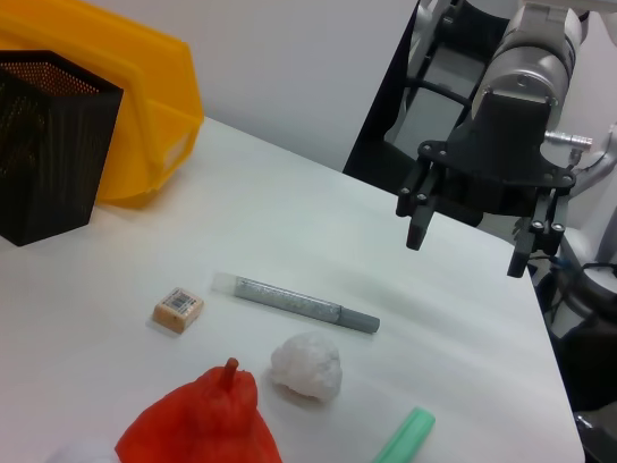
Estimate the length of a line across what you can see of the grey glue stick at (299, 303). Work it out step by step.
Physical size ≈ 12.8 cm
Edge pixels: (214, 280), (379, 326)
Apparent size = sqrt((379 - 214)^2 + (326 - 280)^2) = 171 px
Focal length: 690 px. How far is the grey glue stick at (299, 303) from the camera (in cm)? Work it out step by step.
Depth = focal length * physical size / apparent size = 690 * 12.8 / 171 = 51.6 cm
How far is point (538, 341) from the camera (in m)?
0.618
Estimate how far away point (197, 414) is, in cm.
28.2
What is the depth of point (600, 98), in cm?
263.8
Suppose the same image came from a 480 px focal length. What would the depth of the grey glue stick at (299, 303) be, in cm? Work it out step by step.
Depth = focal length * physical size / apparent size = 480 * 12.8 / 171 = 35.9 cm
